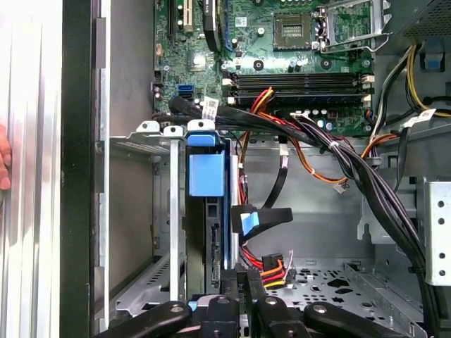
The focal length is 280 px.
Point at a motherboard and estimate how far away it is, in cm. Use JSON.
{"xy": [224, 51], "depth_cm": 31.6}
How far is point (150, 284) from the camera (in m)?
0.224
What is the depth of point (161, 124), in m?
0.311
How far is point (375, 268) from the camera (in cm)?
30.2
